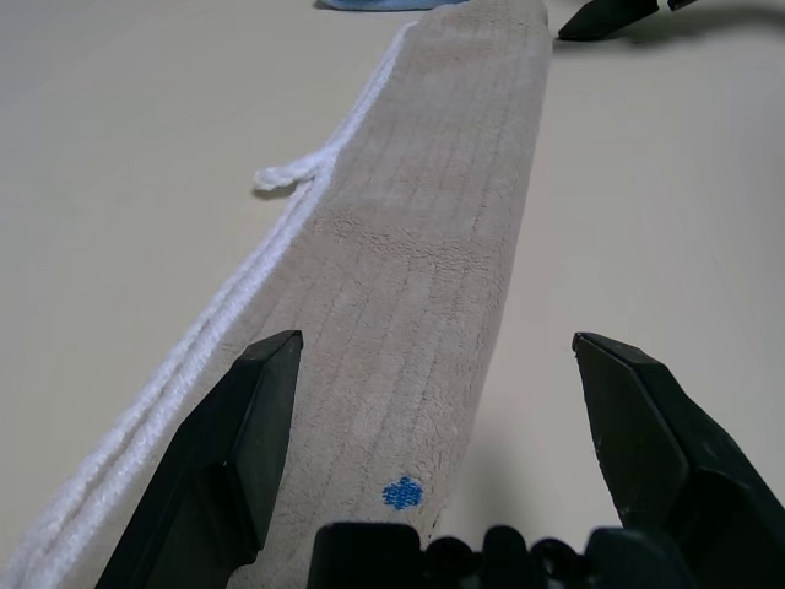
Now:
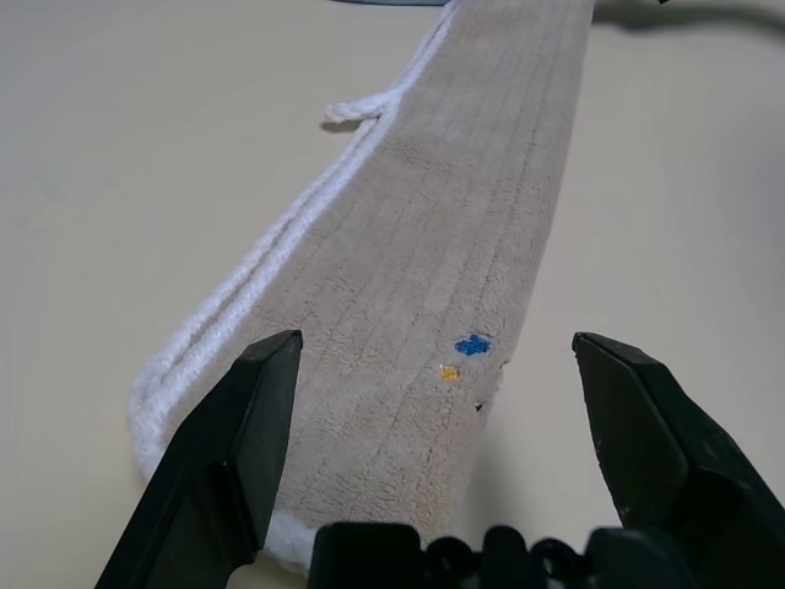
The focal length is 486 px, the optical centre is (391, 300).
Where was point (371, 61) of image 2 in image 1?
[309, 112]
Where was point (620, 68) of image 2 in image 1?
[580, 101]
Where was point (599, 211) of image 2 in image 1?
[557, 283]
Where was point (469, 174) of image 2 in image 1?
[408, 249]
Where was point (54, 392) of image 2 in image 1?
out of view
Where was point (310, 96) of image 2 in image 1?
[240, 158]
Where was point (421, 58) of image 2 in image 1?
[364, 104]
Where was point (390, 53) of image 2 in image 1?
[331, 100]
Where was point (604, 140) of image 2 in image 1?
[563, 191]
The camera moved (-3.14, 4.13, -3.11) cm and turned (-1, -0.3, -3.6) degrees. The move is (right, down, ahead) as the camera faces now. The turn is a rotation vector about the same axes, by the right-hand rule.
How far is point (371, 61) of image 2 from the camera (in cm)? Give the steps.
In image 1: (309, 112)
Lens distortion: small
Corrected for the turn = (309, 112) rotated by (1, 0.3, 3.6) degrees = (323, 98)
Parallax in x = 323 - 371 = -48 px
Pixels from centre = 323 - 391 = -68 px
Depth = (focal length · move right - pixels from centre · move ahead) / parallax = (486 · (-3.14) - (-68) · (-3.11)) / (-48) = (-1526.04 - 211.48) / (-48) = -1737.52 / (-48) = 36.2 cm
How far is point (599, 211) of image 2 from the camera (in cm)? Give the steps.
In image 1: (557, 283)
Lens distortion: small
Corrected for the turn = (557, 283) rotated by (1, 0.3, 3.6) degrees = (561, 285)
Parallax in y = 285 - 211 = 74 px
Pixels from centre = 285 - 300 = -15 px
Depth = (focal length · move down - pixels from centre · move ahead) / parallax = (486 · 4.13 - (-15) · (-3.11)) / 74 = (2007.18 - 46.65) / 74 = 1960.53 / 74 = 26.5 cm
